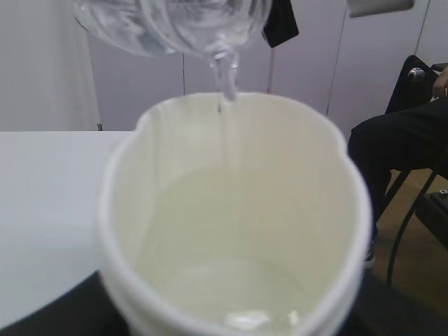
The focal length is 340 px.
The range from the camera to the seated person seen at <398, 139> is 1.0 m.
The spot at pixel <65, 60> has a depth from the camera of 1.2 m.
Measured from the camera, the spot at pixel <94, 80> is 1.5 m away.
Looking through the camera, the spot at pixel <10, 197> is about 0.3 m away.
